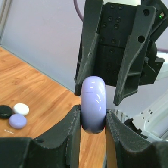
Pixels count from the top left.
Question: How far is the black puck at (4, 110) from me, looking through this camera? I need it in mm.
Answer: Its depth is about 492 mm.

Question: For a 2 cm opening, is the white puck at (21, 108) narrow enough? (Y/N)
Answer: N

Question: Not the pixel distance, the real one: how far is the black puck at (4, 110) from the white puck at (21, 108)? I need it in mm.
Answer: Close to 53 mm.

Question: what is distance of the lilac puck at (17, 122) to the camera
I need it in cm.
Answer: It's roughly 48.5 cm from the lens.

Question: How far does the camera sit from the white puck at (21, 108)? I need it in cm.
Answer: About 53.1 cm.

